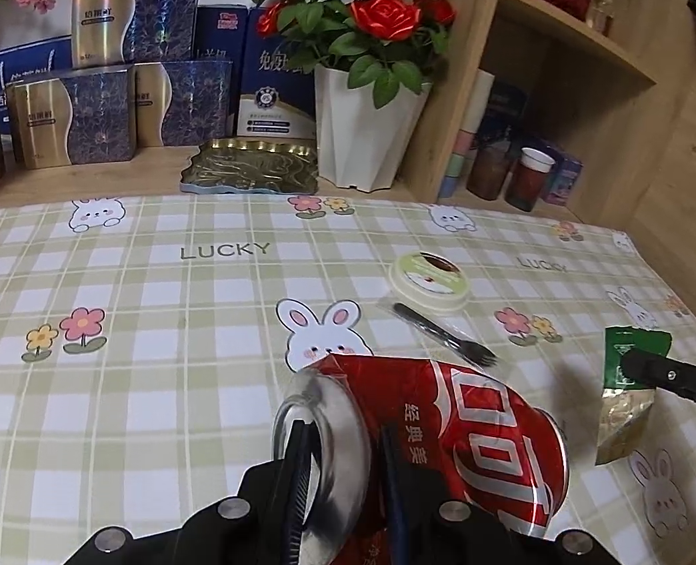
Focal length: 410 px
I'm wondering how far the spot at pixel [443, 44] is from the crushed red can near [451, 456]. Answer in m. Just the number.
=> 0.536
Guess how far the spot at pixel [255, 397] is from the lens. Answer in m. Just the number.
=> 0.275
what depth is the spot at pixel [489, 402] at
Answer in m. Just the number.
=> 0.135
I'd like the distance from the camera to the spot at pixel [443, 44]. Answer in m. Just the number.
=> 0.483
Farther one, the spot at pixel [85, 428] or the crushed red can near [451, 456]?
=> spot at pixel [85, 428]
